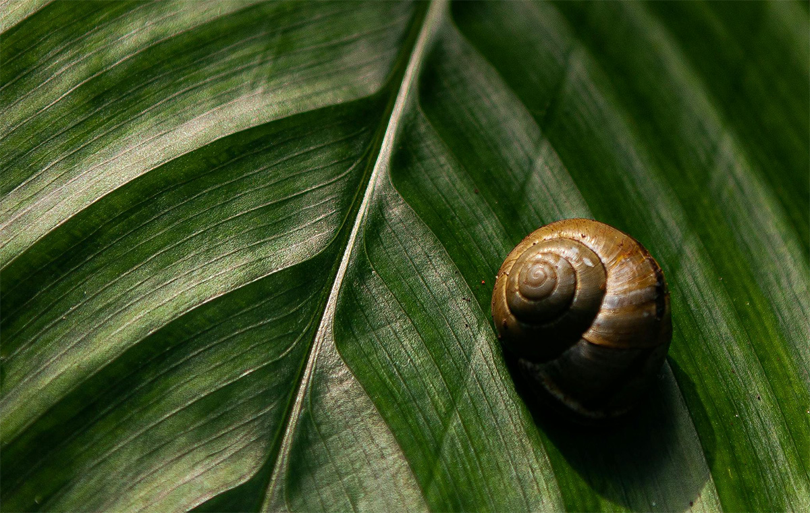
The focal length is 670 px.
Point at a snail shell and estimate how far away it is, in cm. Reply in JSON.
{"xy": [584, 314], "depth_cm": 6.3}
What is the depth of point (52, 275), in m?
0.068
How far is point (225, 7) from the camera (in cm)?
7.7
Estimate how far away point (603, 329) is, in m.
0.062
